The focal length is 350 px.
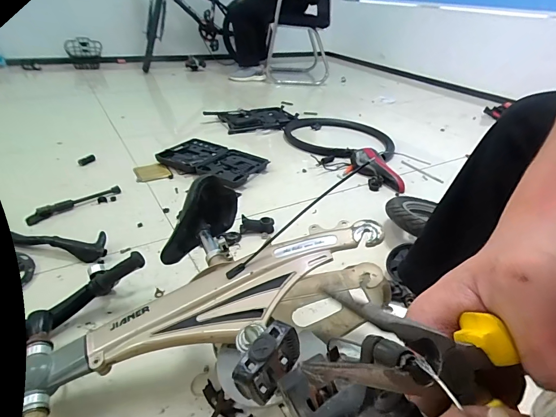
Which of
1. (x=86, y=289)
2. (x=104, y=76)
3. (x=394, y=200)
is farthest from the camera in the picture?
(x=104, y=76)

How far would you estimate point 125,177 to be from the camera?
123.2cm

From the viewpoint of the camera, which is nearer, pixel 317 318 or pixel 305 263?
pixel 305 263

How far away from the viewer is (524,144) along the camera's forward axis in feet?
1.001

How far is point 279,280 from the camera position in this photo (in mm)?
531

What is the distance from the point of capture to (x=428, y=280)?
0.418 metres

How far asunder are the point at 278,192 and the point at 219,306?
2.340 ft

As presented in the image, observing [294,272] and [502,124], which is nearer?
[502,124]

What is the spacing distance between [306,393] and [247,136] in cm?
157.5

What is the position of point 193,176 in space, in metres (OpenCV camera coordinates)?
(-0.312, -0.118, 1.270)

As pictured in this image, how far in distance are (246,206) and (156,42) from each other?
2.043 m

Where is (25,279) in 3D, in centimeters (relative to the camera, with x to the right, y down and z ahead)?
(-57.7, 16.1, 79.0)

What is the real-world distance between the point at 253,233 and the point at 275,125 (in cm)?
95.0

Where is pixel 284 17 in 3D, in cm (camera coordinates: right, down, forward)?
(4.9, -143.6, 260.3)

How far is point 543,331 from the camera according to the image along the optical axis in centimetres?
11.8

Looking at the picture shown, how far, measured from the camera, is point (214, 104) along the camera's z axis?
107.38 inches

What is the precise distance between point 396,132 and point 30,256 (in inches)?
74.39

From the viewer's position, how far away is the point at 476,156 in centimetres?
34.8

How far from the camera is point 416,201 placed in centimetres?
109.6

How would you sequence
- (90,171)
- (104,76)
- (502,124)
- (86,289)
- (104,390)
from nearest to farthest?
1. (502,124)
2. (104,390)
3. (86,289)
4. (90,171)
5. (104,76)

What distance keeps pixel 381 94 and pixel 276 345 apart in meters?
2.661

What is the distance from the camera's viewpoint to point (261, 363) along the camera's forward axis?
0.326m

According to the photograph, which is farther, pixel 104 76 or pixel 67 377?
pixel 104 76
